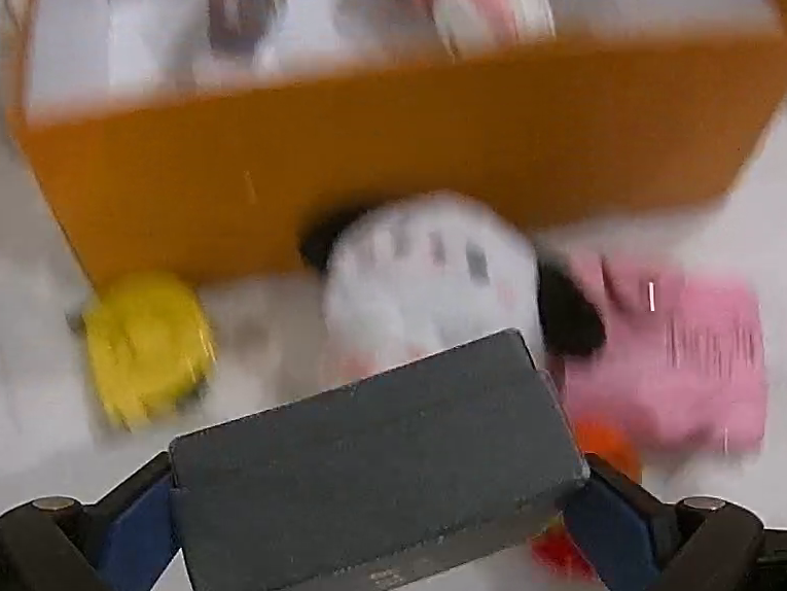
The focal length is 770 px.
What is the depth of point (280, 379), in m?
0.288
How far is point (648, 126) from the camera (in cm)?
28.1
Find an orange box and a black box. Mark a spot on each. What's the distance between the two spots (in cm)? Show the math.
Orange box: pixel (678, 47), depth ≈ 24.2 cm
Black box: pixel (432, 465), depth ≈ 11.8 cm
Gap in the image plane ≈ 14.6 cm
Depth gap = 24.2 - 11.8 = 12.4 cm
Straight-line distance = √(gap in the image plane² + depth gap²) = √(14.6² + 12.4²) = 19.2 cm
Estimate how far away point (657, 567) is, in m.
0.097
